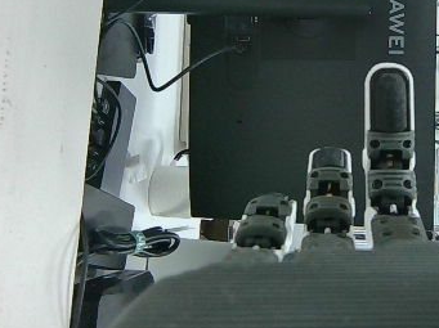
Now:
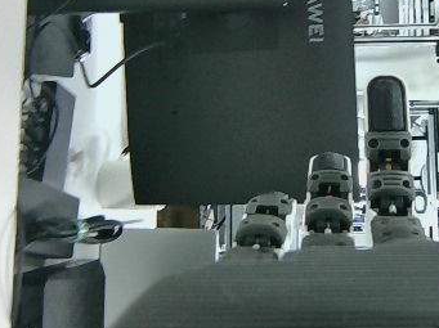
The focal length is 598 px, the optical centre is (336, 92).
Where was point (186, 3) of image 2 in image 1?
[264, 7]
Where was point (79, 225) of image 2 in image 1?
[137, 238]
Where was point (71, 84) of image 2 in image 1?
[133, 85]
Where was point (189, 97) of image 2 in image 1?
[257, 106]
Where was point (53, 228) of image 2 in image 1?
[112, 240]
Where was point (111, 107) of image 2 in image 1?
[167, 108]
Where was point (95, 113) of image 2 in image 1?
[153, 115]
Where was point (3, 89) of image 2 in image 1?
[76, 92]
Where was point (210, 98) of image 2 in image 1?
[279, 109]
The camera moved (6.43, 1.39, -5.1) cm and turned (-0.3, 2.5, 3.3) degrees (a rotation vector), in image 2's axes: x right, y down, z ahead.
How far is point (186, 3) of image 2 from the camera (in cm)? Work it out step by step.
Match in image 1: (264, 7)
Lens distortion: small
With the camera's turn undone = (264, 7) rotated by (0.3, -2.5, -3.3) degrees = (232, 8)
Shift in x = 232 - 186 = 46 px
Pixels from centre = 232 - 336 = -104 px
Depth = (focal length × move right - pixels from centre × move ahead) / shift = (598 × 6.43 - (-104) × (-5.1)) / 46 = (3845.14 - 530.4) / 46 = 3314.74 / 46 = 72.1 cm
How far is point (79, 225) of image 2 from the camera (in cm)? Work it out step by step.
Match in image 1: (137, 238)
Lens distortion: small
With the camera's turn undone = (137, 238) rotated by (0.3, -2.5, -3.3) degrees = (117, 249)
Shift in x = 117 - 79 = 38 px
Pixels from centre = 117 - 336 = -219 px
Depth = (focal length × move right - pixels from centre × move ahead) / shift = (598 × 6.43 - (-219) × (-5.1)) / 38 = (3845.14 - 1116.9) / 38 = 2728.24 / 38 = 71.8 cm
